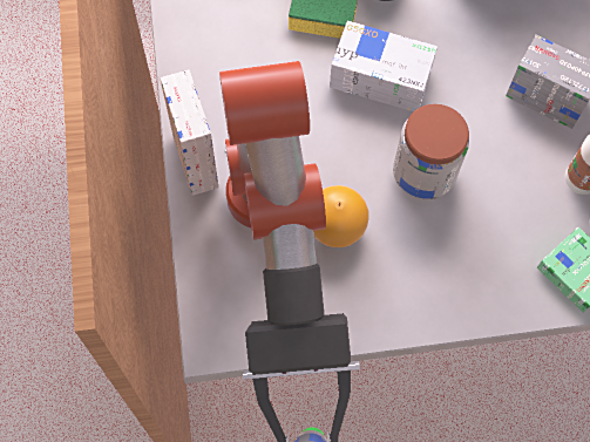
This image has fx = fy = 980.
The extra depth of pixel (547, 421) over pixel (496, 51) is 0.7 meters.
Going straight from the box @ (555, 81) to pixel (547, 421) covers 1.1 meters.
In this photo, of pixel (334, 82) and pixel (298, 232), the one closer to the camera is pixel (298, 232).
The segment joining pixel (334, 82) and pixel (587, 170) has a length of 0.4 meters.
Pixel (38, 374) and pixel (298, 232) are 1.3 meters apart.
Measured from the camera, the closer of pixel (38, 374) and the box @ (555, 81) is the box @ (555, 81).
The depth of pixel (182, 136) is 1.2 meters.
The estimated distance from pixel (496, 51) to pixel (182, 136) is 0.5 meters.
